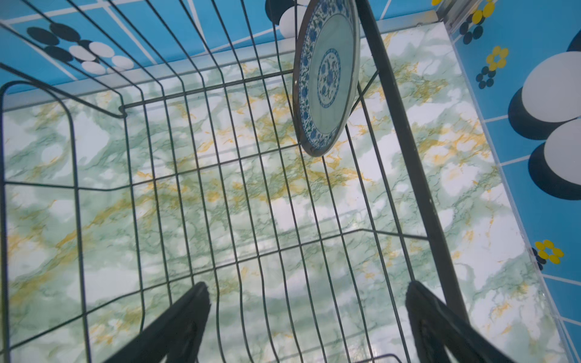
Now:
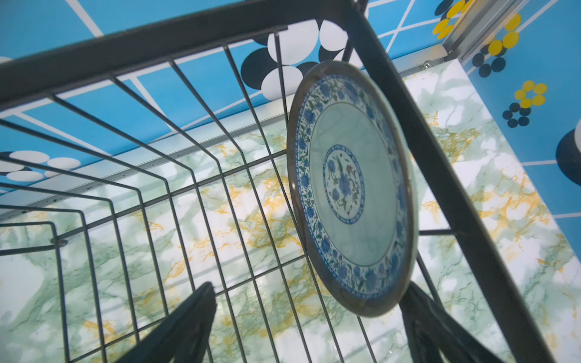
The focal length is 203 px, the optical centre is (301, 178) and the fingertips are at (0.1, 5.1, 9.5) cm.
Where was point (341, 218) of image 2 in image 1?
[323, 105]
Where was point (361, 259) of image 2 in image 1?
[327, 129]
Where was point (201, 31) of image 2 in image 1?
out of view
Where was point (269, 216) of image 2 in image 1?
[275, 120]
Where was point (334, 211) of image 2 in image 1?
[319, 101]
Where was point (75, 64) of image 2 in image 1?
out of view
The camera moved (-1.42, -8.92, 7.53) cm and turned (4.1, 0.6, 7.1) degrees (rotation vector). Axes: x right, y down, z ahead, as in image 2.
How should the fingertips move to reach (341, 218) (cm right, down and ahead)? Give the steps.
Match in image 1: (323, 105)
Lens distortion: small, but non-square pixels can throw off triangulation
Depth by eye ≈ 14.5 cm
Right of the camera ≈ 2.8 cm
Down from the camera ≈ 2.7 cm
From the fingertips = (right, down, depth) - fingertips = (2.8, 2.7, 14.5) - (0.1, 5.1, 9.5) = (2.7, -2.4, 5.0) cm
Between the fingers? no
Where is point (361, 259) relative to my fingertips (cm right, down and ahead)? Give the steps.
Match in image 1: (327, 129)
Lens distortion: small, but non-square pixels can throw off triangulation
Depth by eye ≈ 12.5 cm
Right of the camera ≈ 3.7 cm
Down from the camera ≈ 4.7 cm
From the fingertips = (right, down, depth) - fingertips = (3.7, 4.7, 12.5) - (0.1, 5.1, 9.5) = (3.6, -0.4, 3.0) cm
Between the fingers? no
